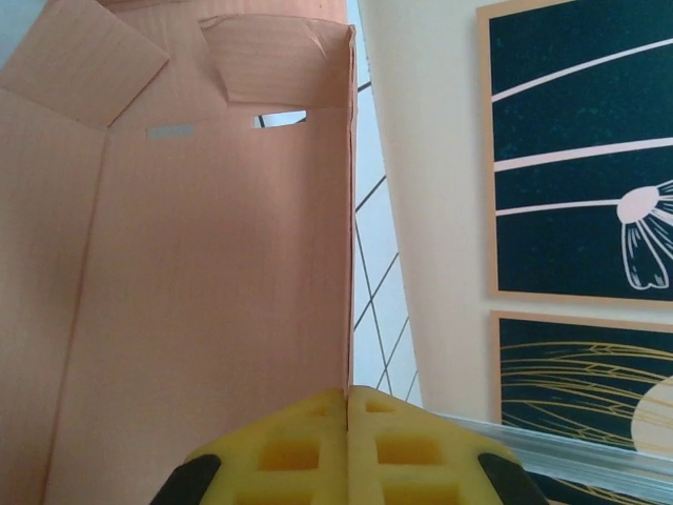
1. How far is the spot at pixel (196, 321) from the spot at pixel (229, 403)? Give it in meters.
It comes to 0.033 metres.
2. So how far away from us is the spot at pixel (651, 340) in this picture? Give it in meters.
The camera is 0.478 metres from the spot at pixel (651, 340).
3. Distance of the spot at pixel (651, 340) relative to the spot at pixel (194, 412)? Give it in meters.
It comes to 0.532 metres.
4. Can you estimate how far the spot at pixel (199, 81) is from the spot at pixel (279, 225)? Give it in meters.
Looks like 0.063 metres.
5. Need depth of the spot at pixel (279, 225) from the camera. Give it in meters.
It's about 0.153 metres away.
